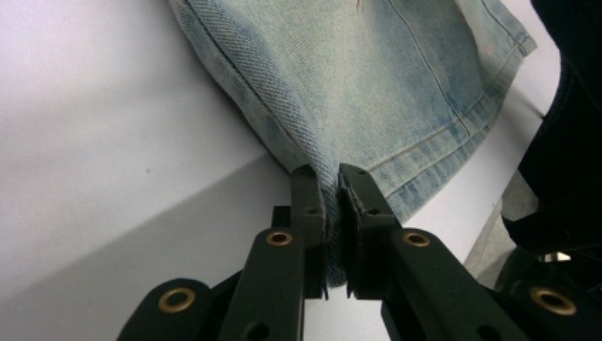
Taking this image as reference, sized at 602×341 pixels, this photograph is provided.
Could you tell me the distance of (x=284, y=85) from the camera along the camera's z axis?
0.104m

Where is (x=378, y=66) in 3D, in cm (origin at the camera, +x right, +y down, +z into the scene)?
(5.0, -6.5, 19.3)

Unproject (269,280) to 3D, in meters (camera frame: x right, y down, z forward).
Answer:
(-0.006, 0.021, 0.058)

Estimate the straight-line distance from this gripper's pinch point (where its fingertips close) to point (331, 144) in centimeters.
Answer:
4.3

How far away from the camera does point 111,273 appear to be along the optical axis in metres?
0.094

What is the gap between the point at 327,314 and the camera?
12.6 cm

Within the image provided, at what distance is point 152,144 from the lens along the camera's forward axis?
113mm

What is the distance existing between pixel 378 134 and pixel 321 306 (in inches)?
3.82

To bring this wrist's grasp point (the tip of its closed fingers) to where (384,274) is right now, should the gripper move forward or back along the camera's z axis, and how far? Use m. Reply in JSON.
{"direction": "back", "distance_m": 0.036}

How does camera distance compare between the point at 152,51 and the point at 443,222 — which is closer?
the point at 152,51

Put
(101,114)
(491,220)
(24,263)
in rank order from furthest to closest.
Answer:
(491,220) → (101,114) → (24,263)

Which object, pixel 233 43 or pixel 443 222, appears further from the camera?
pixel 443 222

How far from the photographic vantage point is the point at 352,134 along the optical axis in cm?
16.4

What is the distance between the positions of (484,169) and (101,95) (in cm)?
24.2

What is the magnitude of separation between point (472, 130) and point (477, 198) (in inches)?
2.09

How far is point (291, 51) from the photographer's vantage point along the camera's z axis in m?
0.145

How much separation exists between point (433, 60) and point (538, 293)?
0.204 metres

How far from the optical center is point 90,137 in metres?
0.104

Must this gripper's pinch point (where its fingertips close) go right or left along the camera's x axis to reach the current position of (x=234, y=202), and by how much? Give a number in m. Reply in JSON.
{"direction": "left", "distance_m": 0.036}

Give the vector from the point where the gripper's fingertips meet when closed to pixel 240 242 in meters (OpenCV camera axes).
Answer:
(-0.033, 0.021, 0.005)

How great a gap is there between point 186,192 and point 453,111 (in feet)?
0.640

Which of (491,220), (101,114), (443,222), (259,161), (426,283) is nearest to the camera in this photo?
(426,283)

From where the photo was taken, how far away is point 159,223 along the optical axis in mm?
106

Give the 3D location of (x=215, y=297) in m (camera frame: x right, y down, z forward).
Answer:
(-0.016, 0.025, 0.059)

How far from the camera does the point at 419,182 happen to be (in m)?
0.178

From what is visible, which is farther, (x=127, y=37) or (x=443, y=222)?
(x=443, y=222)

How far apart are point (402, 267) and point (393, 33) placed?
18.9cm
